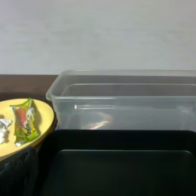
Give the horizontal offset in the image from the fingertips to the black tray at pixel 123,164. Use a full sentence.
The left-right offset of the black tray at pixel 123,164 with respect to the end effector is 0.2 cm right.
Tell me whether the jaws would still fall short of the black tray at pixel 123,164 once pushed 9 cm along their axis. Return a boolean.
True
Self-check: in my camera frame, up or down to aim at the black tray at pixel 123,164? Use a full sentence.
For pointing at the black tray at pixel 123,164, the required shift in the wrist image is down.
